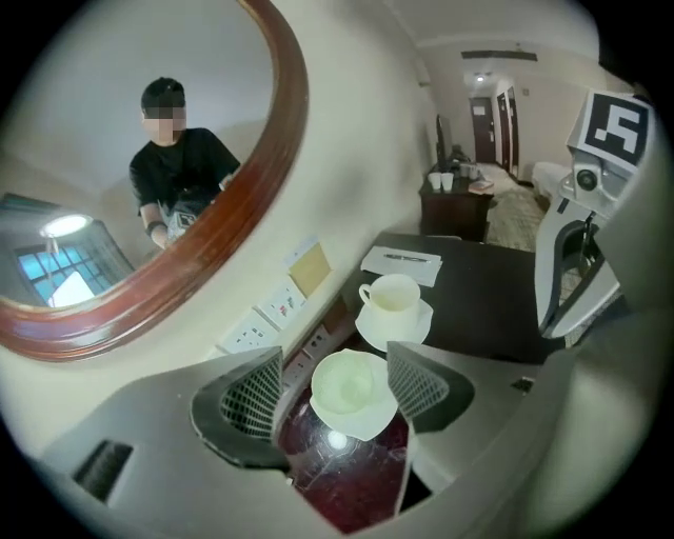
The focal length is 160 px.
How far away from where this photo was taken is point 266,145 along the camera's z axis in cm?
21.3

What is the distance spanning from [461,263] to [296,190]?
0.44 meters

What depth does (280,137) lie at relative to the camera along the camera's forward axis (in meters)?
0.22

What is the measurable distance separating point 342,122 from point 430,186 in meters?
0.95

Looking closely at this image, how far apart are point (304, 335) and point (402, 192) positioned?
2.579 feet

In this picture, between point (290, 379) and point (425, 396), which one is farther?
point (290, 379)

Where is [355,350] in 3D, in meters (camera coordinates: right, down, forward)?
(0.044, 0.166, 0.293)

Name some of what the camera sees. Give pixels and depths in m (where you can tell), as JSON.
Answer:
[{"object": "cup", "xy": [353, 384], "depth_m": 0.236}, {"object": "mirror", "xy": [106, 106]}]

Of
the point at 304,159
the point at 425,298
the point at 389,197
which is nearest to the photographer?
the point at 304,159

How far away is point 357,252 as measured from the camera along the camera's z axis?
499 mm

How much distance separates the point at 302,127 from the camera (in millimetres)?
251

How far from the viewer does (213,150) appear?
16.2 cm

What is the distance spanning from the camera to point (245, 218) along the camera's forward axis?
0.21 m

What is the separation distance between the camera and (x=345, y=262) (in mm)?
460

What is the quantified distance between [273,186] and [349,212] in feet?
0.80

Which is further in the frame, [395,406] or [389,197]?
[389,197]

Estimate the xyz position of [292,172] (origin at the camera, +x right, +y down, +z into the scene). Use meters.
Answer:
(-0.080, -0.186, 0.281)

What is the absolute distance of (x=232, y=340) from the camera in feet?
0.80
